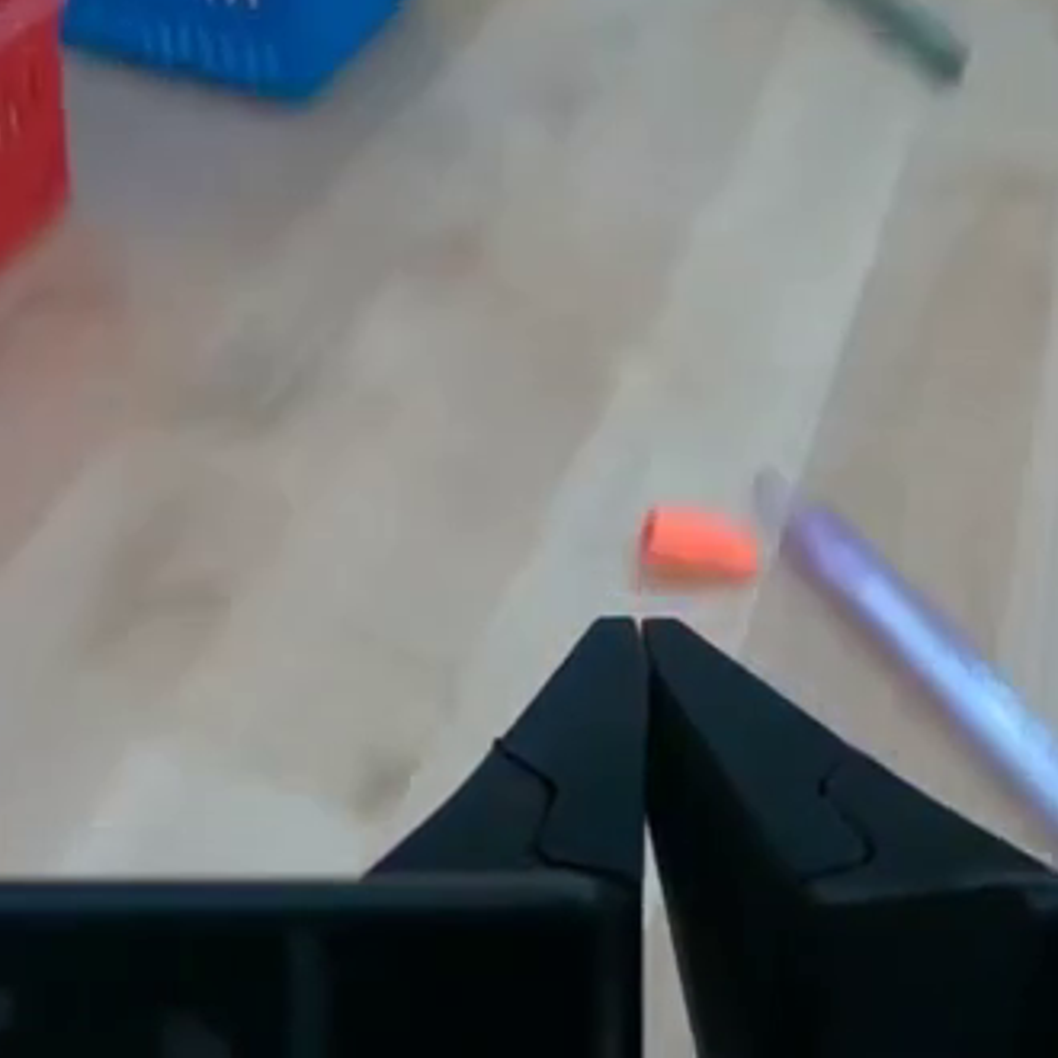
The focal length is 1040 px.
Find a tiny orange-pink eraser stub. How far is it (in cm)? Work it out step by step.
Location: (700, 546)
Edge pixels: (639, 543), (755, 543)
Apparent span = 755 - 639 = 116 px
Physical span ≈ 2.5 cm
Distance from the camera = focal length × physical span / apparent span = 1040 × 2.5 / 116 = 22.4 cm
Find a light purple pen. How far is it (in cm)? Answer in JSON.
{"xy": [944, 690], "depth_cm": 19.8}
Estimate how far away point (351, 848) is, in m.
0.17
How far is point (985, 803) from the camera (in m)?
0.18
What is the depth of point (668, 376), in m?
0.24
